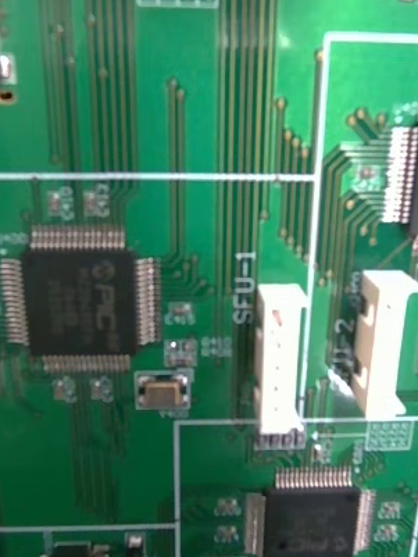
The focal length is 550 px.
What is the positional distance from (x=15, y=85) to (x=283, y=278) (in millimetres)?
27

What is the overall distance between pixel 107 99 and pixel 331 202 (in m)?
0.020

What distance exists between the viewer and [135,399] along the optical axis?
52mm

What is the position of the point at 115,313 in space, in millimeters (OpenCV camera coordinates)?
(-8, 3, 49)

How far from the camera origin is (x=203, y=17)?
0.043m

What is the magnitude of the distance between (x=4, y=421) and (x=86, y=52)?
1.34 inches

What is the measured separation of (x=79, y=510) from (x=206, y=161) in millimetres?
37

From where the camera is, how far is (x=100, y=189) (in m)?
0.046

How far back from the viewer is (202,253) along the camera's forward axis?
0.048 metres

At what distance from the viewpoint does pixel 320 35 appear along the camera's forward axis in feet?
0.142

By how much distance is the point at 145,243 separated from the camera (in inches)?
1.87

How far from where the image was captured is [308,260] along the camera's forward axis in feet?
0.159

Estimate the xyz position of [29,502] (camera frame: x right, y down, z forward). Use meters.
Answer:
(-0.018, 0.023, 0.055)

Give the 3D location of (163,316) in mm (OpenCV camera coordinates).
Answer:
(-4, 3, 49)

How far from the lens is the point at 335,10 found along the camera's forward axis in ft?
0.141

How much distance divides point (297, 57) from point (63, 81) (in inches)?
0.73

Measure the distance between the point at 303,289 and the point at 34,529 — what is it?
0.123 ft

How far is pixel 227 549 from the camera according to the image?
57 millimetres
